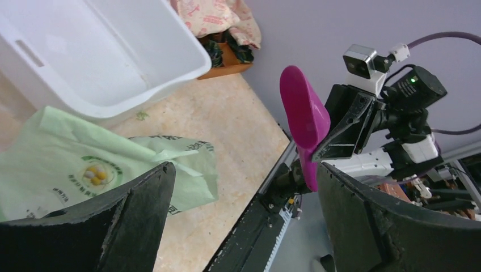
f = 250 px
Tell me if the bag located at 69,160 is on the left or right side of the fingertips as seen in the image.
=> Left
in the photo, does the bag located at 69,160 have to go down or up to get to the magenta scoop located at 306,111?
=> Up
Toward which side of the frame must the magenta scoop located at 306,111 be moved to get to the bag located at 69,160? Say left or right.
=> Left
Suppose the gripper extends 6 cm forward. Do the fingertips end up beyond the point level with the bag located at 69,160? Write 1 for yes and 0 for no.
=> 1
